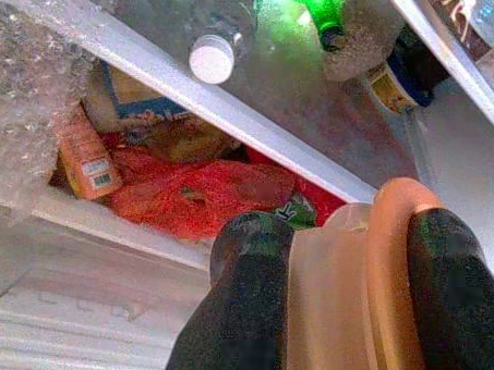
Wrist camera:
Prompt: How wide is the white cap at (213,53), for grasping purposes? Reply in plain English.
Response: Best guess: 3.1 centimeters.

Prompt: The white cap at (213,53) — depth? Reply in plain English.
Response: Approximately 30.2 centimeters.

